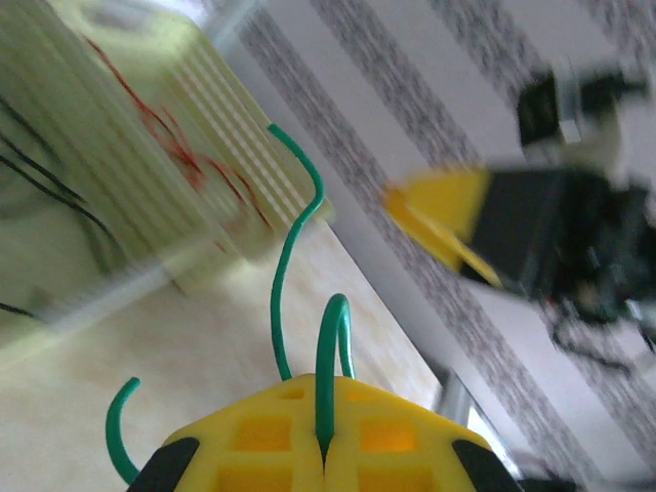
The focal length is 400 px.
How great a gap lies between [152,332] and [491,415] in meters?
0.598

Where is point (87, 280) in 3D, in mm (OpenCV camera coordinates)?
(-171, 23, 293)

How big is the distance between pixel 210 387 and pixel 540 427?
58.2 centimetres

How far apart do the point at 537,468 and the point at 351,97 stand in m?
0.691

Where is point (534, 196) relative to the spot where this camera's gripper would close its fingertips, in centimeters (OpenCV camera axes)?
(9.1, -5.7, 7.9)

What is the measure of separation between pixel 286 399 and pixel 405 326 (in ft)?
2.150

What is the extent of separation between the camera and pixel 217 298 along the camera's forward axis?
384 mm

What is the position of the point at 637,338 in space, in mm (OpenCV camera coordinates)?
(449, 127, 566)

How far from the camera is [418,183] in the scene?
0.189 metres

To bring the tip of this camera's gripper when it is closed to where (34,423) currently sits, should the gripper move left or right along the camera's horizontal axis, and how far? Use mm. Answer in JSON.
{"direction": "left", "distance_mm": 164}

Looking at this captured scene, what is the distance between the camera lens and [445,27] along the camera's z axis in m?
0.577

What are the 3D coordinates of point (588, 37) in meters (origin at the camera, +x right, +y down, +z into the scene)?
(0.345, -0.273, 0.513)

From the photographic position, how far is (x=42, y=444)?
0.737 ft

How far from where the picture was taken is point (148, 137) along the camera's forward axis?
0.995 ft

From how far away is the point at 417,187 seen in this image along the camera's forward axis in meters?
0.189

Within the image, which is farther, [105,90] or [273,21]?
[273,21]

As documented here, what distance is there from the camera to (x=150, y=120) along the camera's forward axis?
1.465 feet

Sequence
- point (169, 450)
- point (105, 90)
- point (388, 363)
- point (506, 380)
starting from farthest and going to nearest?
point (506, 380) → point (388, 363) → point (105, 90) → point (169, 450)

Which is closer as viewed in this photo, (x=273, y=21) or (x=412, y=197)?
(x=412, y=197)

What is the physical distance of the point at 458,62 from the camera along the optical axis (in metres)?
0.581

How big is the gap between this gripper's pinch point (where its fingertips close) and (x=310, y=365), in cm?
34.7

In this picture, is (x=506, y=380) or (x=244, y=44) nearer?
(x=506, y=380)

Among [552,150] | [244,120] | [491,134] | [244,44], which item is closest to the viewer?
[552,150]

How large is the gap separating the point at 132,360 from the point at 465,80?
559 millimetres

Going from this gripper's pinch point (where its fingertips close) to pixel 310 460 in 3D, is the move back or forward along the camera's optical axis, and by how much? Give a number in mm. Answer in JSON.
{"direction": "back", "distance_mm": 35}

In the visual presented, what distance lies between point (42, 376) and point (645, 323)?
1.127 feet

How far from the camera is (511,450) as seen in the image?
2.226 feet
